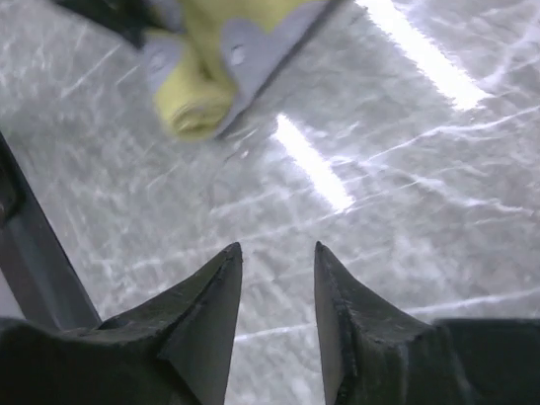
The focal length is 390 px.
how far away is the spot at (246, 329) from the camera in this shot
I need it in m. approximately 0.319 m
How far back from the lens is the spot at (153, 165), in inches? approximately 14.2 in
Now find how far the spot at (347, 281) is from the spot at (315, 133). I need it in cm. approximately 18.5 cm
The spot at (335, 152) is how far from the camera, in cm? approximately 26.8 cm
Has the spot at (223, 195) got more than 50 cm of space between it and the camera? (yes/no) no
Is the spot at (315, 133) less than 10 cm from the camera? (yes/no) no
